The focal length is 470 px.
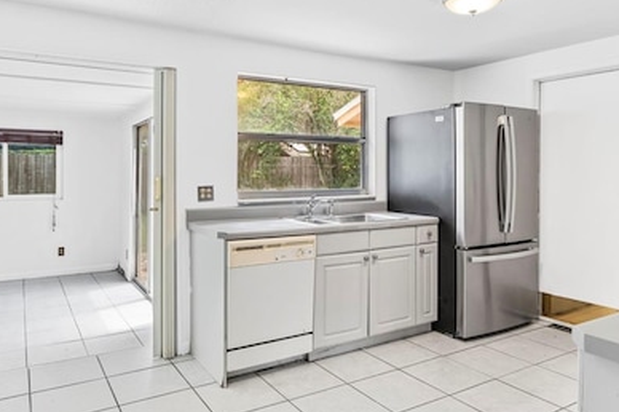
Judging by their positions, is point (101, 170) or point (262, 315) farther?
point (101, 170)

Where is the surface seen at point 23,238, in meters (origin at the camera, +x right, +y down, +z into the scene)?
(-3.52, 0.39, 5.63)

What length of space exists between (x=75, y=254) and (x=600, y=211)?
5738mm

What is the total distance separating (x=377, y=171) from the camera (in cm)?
423

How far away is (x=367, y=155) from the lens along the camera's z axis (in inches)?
167

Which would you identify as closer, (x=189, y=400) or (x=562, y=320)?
(x=189, y=400)

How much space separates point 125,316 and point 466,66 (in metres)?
3.96

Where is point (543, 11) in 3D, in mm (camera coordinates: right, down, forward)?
(1465, -1228, 2953)

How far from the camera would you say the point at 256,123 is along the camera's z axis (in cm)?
375

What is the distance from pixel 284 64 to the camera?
3686mm

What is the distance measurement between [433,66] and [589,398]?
3816 millimetres

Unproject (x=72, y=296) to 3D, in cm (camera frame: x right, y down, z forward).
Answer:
(-251, 94, 492)

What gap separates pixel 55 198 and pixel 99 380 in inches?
144

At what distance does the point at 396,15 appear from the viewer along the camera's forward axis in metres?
2.99

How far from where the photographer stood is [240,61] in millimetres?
3462

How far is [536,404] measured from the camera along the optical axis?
106 inches

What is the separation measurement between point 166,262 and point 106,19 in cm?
166

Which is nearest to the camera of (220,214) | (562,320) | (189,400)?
(189,400)

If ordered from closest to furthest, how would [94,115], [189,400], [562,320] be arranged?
[189,400], [562,320], [94,115]

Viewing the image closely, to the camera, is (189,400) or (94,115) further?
(94,115)

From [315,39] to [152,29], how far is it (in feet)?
3.88

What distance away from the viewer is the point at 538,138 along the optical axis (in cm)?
401

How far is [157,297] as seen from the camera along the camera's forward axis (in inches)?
127
